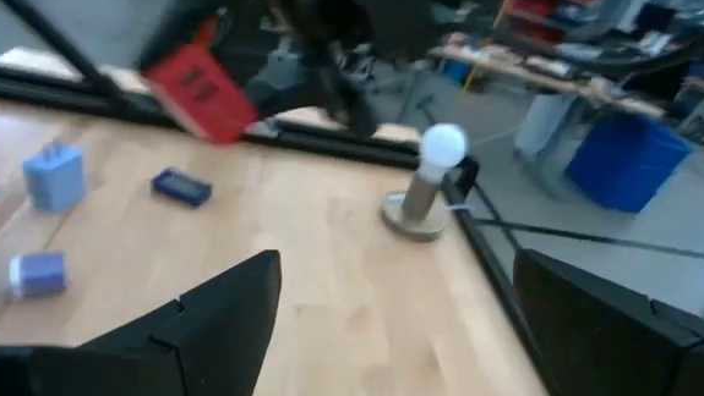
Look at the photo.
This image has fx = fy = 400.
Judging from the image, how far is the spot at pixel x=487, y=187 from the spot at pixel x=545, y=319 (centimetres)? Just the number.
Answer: 274.5
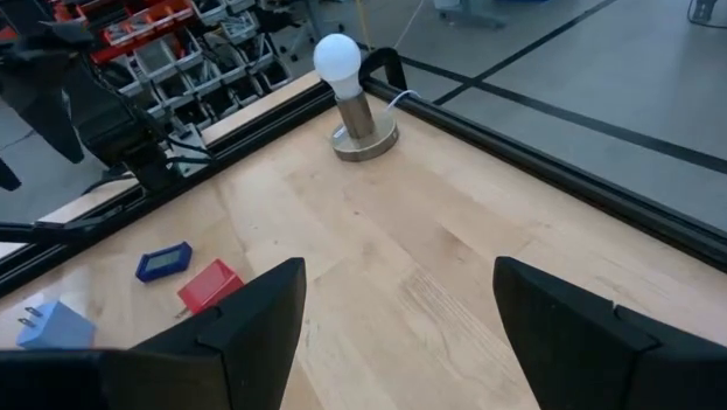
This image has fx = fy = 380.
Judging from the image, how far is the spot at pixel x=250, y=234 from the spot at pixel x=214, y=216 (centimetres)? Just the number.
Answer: 8.5
